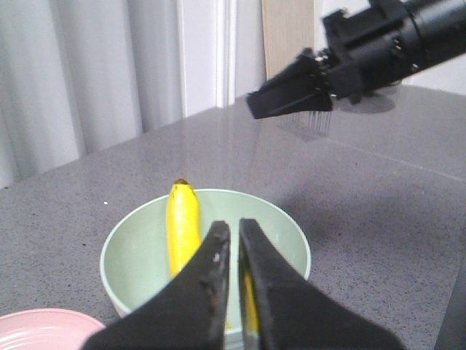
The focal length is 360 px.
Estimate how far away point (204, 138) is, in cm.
79.3
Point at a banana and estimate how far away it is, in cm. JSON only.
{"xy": [183, 211], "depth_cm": 39.2}
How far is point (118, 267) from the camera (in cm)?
34.6
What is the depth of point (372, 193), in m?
0.64
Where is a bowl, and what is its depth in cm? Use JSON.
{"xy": [135, 270], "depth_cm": 37.4}
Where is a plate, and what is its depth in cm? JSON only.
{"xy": [39, 328], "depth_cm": 35.0}
